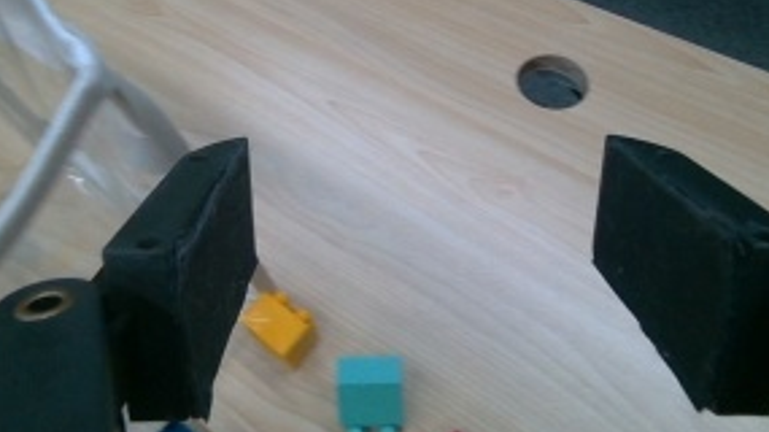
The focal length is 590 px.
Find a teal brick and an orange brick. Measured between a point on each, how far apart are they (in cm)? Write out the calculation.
Teal brick: pixel (368, 392), depth ≈ 27.7 cm
Orange brick: pixel (279, 328), depth ≈ 29.4 cm
Difference in the image plane ≈ 5.1 cm
Depth difference = 29.4 − 27.7 = 1.7 cm
Straight-line distance = √(difference in the image plane² + depth difference²) = √(5.1² + 1.7²) = 5.4 cm
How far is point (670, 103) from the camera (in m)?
0.396
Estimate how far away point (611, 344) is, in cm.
31.0
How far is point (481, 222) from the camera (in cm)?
35.4
